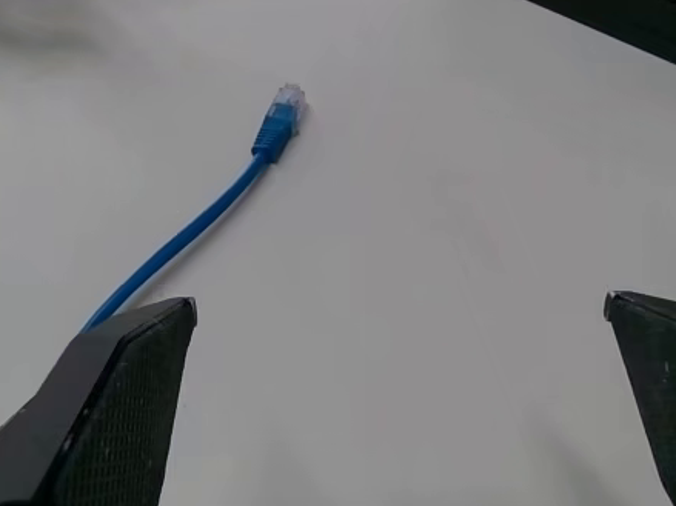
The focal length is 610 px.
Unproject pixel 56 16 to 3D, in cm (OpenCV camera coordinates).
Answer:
(-14.3, -12.1, 30.8)

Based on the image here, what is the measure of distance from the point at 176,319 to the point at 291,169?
6.14 inches

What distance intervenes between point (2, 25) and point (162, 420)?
0.965 feet

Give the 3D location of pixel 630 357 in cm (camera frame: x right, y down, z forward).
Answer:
(4.7, 1.7, 9.6)

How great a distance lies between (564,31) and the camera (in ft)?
1.022

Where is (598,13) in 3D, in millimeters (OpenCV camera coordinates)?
(133, -122, 307)

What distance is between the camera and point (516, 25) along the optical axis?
0.314 meters

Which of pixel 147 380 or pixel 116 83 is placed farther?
pixel 116 83

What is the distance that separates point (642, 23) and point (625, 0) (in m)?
0.014

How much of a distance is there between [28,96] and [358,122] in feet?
0.489

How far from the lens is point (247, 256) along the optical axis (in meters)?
0.219

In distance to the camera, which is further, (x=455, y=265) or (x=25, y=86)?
(x=25, y=86)

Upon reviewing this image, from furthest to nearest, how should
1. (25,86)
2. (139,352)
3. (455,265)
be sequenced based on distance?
(25,86) → (455,265) → (139,352)

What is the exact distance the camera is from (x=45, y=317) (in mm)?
205

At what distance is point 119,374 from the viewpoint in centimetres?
7.1

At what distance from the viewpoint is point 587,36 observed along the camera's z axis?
31.0 cm

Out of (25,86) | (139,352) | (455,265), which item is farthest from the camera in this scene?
(25,86)

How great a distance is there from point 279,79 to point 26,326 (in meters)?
0.150

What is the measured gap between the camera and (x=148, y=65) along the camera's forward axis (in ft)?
0.931

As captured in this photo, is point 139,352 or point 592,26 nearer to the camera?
point 139,352

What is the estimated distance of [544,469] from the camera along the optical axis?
0.503 feet

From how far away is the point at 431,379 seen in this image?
18.4 cm

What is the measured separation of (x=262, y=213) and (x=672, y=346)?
168 millimetres
